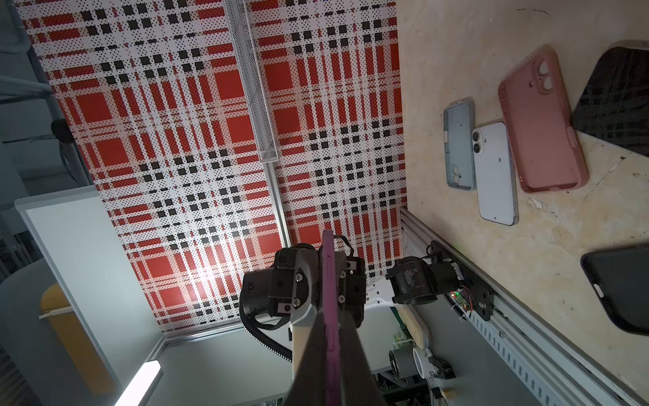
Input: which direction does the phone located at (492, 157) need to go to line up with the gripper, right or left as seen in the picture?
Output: Left
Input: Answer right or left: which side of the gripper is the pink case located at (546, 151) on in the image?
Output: Right
